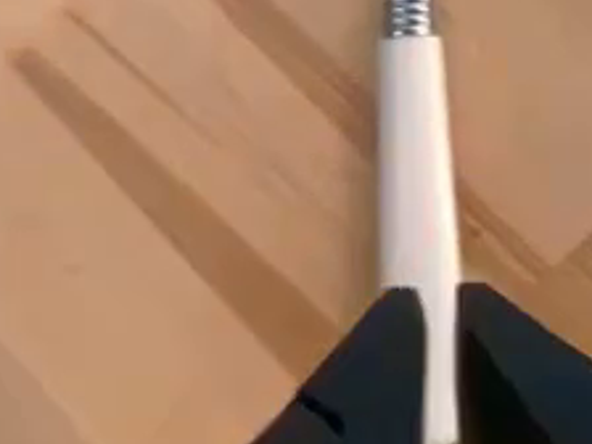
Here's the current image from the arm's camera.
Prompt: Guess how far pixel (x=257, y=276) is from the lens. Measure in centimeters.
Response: 19.0 cm

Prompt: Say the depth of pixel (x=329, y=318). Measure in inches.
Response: 7.4 in

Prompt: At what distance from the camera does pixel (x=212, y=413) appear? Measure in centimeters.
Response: 19.2 cm

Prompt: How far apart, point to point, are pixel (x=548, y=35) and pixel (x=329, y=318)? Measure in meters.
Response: 0.077 m

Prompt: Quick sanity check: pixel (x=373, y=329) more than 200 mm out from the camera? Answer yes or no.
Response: No

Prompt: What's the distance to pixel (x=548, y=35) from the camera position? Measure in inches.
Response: 7.0 in

